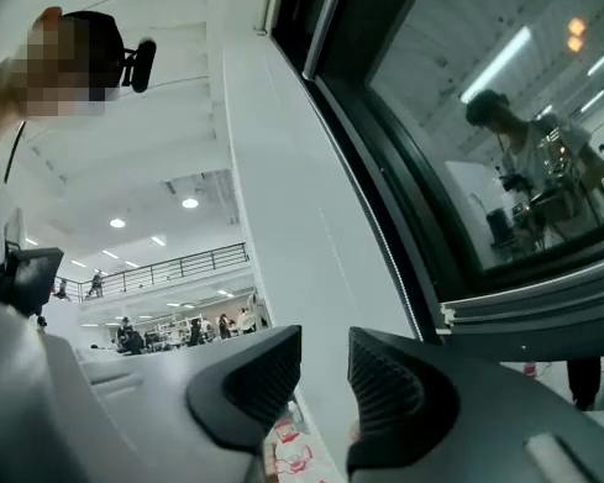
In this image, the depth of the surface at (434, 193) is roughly 272 millimetres.
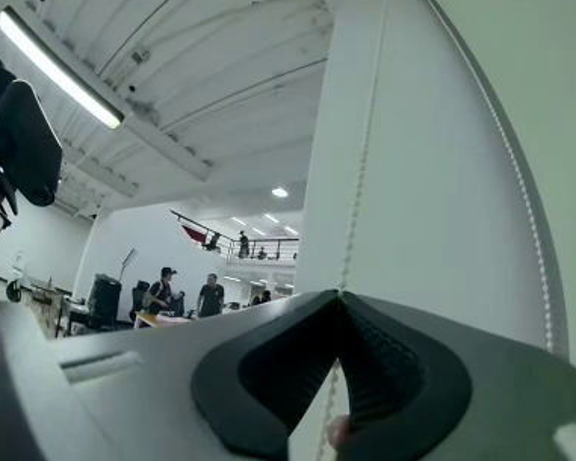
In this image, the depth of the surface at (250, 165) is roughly 2019 millimetres.
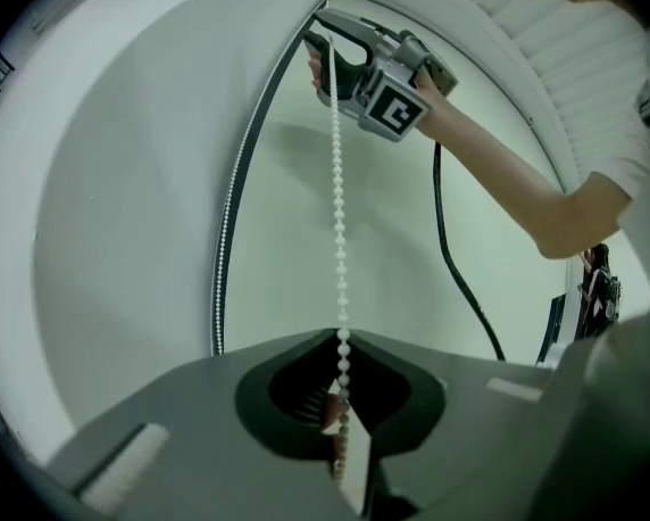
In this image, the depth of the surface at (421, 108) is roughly 119 millimetres.
